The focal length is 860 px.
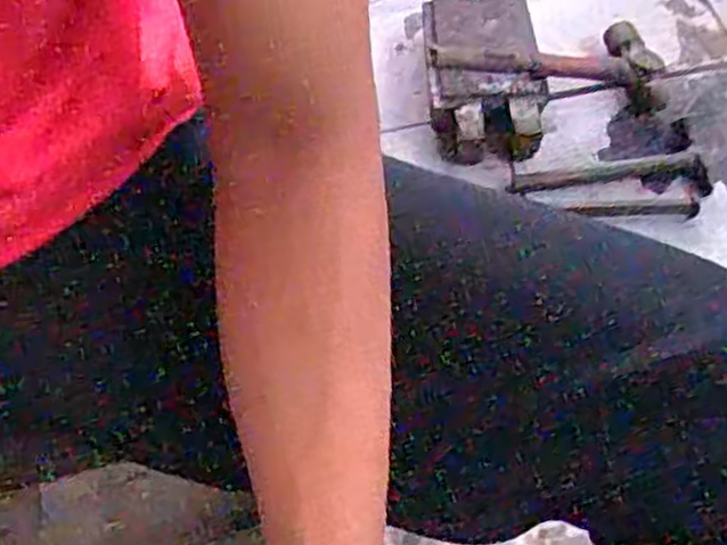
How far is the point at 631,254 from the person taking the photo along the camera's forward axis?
869mm

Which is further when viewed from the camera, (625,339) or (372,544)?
(625,339)

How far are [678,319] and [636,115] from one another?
229 mm

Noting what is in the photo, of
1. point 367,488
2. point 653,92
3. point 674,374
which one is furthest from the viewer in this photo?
point 653,92

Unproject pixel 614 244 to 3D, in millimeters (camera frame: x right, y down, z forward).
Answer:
(259, -29, 879)

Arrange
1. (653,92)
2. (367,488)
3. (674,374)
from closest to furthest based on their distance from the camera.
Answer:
1. (367,488)
2. (674,374)
3. (653,92)

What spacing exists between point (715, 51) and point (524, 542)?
0.59 m

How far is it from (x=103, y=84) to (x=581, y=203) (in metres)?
0.64

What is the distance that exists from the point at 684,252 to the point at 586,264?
0.322 ft

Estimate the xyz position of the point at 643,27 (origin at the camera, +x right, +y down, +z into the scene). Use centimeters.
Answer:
(32.2, -28.2, 97.9)

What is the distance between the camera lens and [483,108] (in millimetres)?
882

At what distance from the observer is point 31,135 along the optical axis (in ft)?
1.18

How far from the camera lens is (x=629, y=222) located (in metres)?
0.87

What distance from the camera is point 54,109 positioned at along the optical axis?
359 millimetres

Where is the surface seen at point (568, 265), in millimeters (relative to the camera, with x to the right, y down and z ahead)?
(216, -7, 900)

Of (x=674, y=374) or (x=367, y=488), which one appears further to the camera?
(x=674, y=374)

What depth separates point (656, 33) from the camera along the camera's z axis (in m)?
0.97

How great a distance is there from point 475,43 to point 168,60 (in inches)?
22.70

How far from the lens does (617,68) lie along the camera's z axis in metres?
0.94

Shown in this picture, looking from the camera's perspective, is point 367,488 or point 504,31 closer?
point 367,488

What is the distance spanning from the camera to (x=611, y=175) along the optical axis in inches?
35.42

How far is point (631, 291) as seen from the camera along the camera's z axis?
0.87m

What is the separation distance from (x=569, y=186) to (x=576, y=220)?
0.04m
